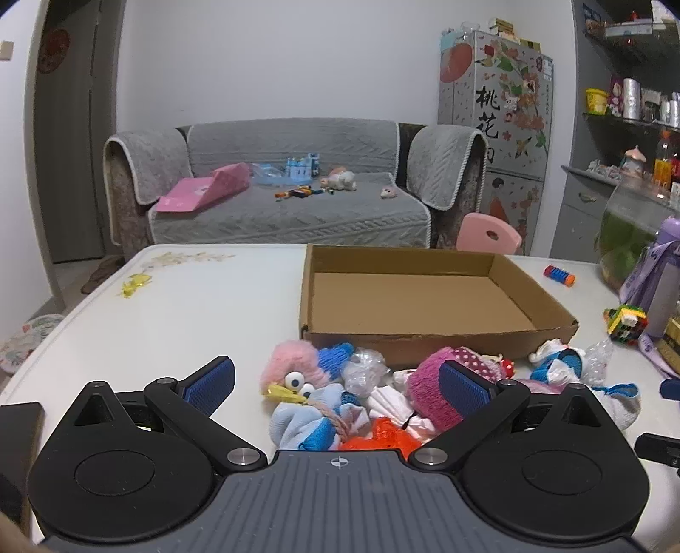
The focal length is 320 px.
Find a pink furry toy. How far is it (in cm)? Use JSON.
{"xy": [301, 367], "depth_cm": 24.7}
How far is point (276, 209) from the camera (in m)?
1.181
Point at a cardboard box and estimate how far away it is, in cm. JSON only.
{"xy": [404, 304], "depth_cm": 42.1}
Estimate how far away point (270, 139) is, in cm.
152.0
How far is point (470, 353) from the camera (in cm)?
22.5
